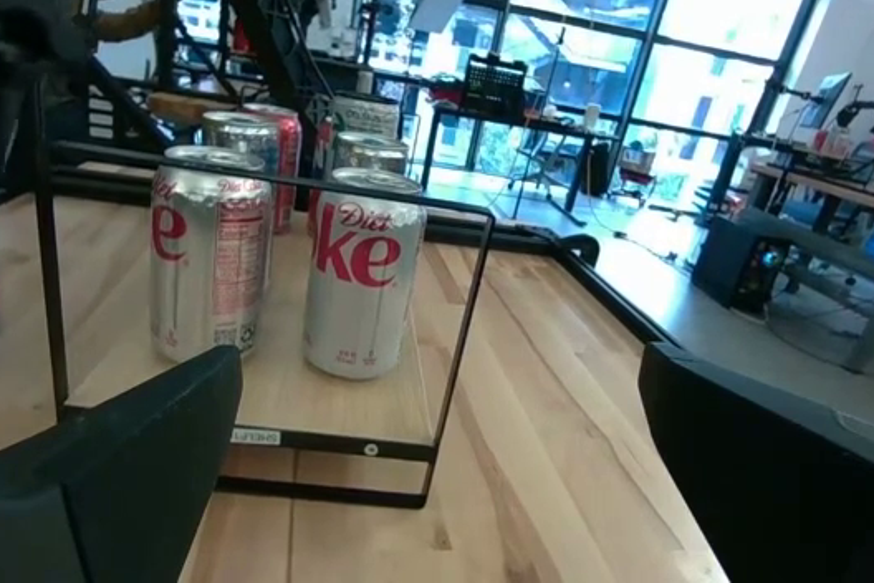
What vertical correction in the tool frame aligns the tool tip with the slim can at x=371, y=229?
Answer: 2.1 cm down.
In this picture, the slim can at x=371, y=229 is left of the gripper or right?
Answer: Left.
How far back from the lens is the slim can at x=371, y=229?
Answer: 30.0 cm.
